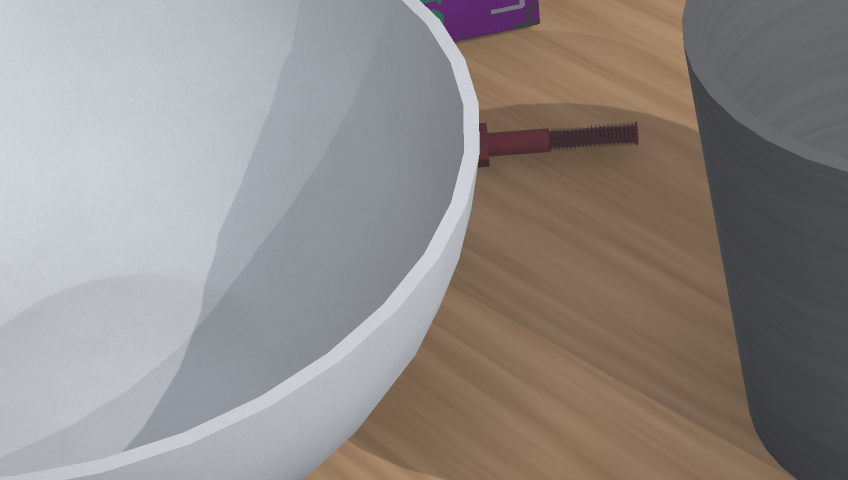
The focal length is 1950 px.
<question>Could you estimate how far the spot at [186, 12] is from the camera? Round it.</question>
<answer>Approx. 0.45 m.</answer>
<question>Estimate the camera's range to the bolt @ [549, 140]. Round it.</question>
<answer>Approx. 0.47 m.</answer>
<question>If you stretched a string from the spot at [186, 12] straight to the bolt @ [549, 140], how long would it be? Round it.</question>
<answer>Approx. 0.09 m.</answer>
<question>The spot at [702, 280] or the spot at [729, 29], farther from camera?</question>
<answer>The spot at [702, 280].</answer>
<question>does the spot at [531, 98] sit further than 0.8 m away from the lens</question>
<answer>No.</answer>
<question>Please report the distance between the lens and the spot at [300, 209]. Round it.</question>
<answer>Approx. 0.44 m.</answer>
